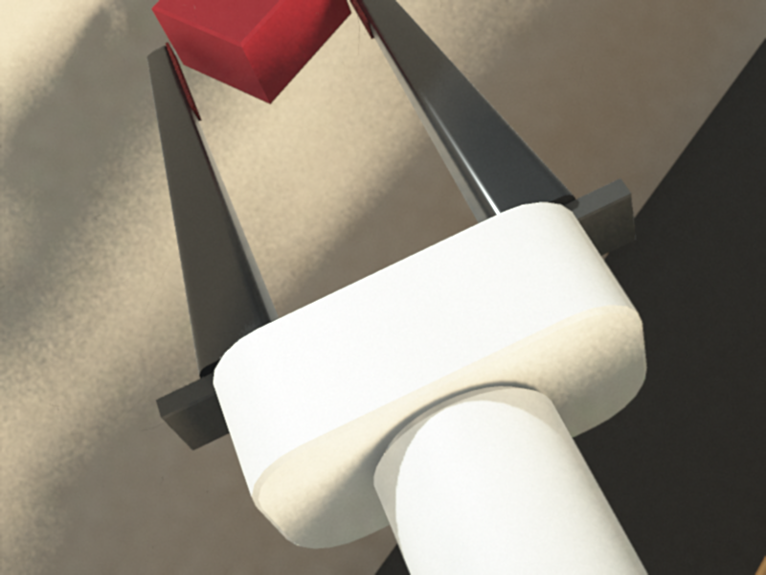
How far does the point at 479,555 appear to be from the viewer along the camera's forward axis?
0.208 meters

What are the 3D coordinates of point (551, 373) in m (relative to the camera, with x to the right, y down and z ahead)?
(0.036, 0.018, 0.236)

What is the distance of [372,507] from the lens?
254 millimetres

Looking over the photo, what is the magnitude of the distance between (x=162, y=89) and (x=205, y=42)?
0.75 inches

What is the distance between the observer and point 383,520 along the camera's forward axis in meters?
0.261

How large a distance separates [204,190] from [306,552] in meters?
0.715

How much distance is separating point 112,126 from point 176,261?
10.4 centimetres

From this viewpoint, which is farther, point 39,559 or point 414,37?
point 39,559

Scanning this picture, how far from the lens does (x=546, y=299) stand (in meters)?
0.227

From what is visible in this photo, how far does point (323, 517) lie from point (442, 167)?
51.2 cm

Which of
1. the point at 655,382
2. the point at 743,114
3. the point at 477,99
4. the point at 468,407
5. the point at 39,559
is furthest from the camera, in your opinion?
the point at 743,114

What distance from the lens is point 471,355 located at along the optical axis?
22.4 cm

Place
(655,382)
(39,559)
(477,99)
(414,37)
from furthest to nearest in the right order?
(655,382) → (39,559) → (414,37) → (477,99)

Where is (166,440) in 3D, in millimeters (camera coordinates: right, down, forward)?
(-116, 82, 591)

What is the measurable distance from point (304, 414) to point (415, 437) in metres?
0.023

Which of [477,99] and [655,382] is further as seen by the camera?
[655,382]

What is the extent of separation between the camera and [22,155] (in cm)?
37.3

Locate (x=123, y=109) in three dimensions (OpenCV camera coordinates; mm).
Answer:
(-96, -66, 408)

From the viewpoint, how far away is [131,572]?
2.117 ft

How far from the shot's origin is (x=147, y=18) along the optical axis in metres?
0.392

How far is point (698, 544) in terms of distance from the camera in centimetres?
127.6

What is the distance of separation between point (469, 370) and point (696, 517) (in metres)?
1.153
